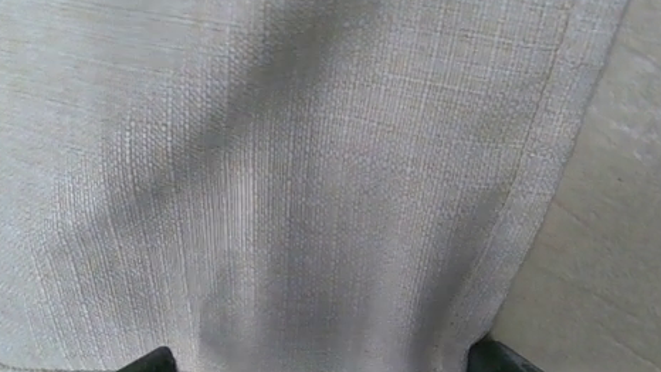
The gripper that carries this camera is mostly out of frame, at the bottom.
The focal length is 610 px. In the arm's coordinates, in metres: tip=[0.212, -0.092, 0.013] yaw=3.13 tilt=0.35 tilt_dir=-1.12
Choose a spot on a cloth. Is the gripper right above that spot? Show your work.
Cloth: at (187, 131)
Going straight down, the gripper lands at: (335, 342)
Error right in the image ≈ -0.032 m
Error up in the image ≈ 0.054 m
Image right, in the arm's axes = (cos(yaw), sin(yaw)) = (cos(3.13), sin(3.13)) = (-1.000, 0.012)
Image up, in the arm's axes = (-sin(yaw), cos(yaw)) = (-0.012, -1.000)
Move = error right × image right + error up × image up = -0.032 × (-1.000, 0.012) + 0.054 × (-0.012, -1.000) = (0.031, -0.054) m
Goal = tip + move = (0.212, -0.092) + (0.031, -0.054) = (0.243, -0.146) m
Length of the move = √(0.031² + (-0.054)²) = 0.062 m
Lined up (within 0.02 m)? 0.062 ≥ 0.02, so no
